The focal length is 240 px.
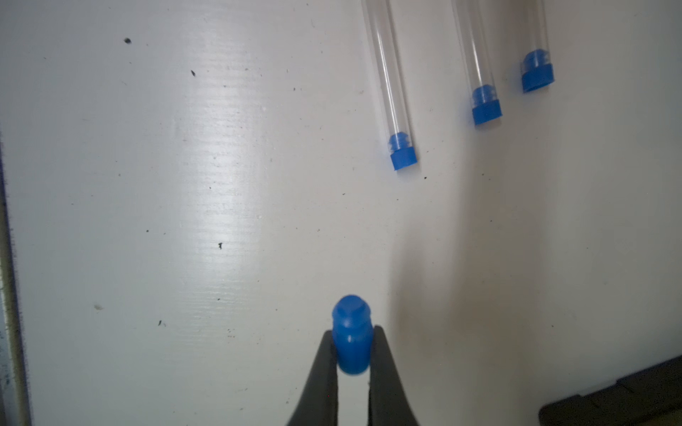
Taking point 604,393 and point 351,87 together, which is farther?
point 604,393

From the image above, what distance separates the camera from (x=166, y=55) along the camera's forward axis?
0.145 m

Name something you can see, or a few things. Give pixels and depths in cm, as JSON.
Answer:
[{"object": "loose blue stopper", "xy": [351, 336], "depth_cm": 8.1}]

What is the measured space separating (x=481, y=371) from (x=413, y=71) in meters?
0.216

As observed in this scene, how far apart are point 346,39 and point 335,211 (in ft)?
0.336

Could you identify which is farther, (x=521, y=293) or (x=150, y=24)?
(x=521, y=293)

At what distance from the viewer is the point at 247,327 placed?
0.170m

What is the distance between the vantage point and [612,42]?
0.542 feet

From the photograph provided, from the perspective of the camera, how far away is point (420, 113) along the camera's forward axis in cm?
16.0

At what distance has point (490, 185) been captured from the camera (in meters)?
0.171

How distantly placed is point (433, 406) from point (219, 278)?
0.188 metres

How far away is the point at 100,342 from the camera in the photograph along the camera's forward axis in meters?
0.163

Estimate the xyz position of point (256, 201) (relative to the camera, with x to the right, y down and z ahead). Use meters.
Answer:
(-0.060, -0.005, 0.160)

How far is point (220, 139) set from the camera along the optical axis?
6.02 inches

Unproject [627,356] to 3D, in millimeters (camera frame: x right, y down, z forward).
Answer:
(230, 114, 196)

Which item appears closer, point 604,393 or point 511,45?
point 511,45

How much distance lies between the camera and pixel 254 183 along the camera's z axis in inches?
6.22

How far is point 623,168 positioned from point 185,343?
1.118ft
